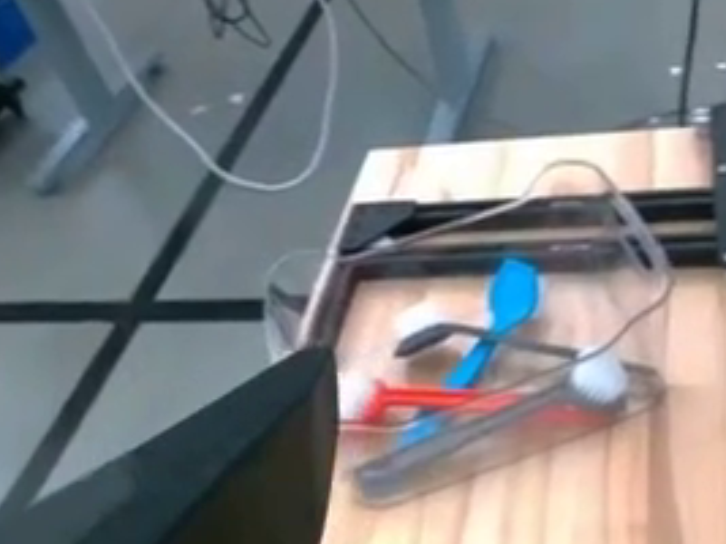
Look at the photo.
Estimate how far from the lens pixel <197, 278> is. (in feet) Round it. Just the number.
7
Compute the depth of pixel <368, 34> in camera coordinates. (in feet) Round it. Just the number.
10
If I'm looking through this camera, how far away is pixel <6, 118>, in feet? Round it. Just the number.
10
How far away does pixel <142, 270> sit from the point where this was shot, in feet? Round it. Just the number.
8
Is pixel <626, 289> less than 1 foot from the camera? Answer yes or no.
no
